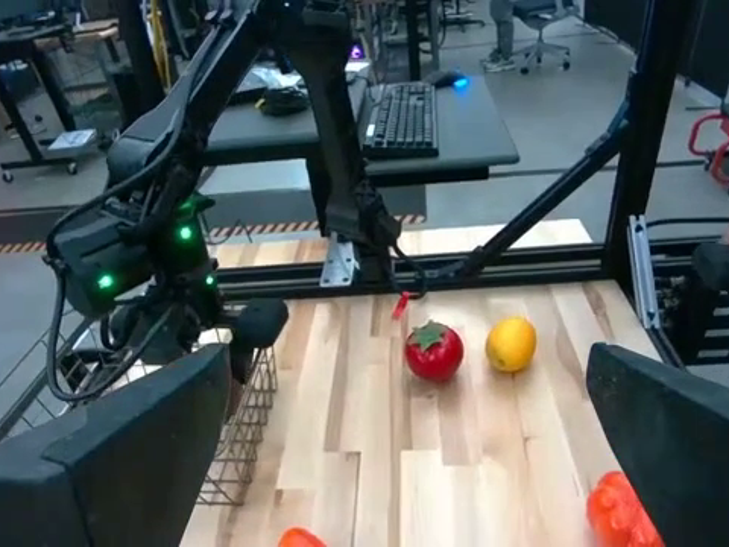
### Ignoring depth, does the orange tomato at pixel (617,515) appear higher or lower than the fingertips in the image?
lower

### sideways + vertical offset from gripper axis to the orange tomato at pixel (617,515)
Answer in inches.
7.6 inches to the right, 10.4 inches down

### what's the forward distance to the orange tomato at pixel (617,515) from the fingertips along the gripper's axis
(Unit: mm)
213 millimetres

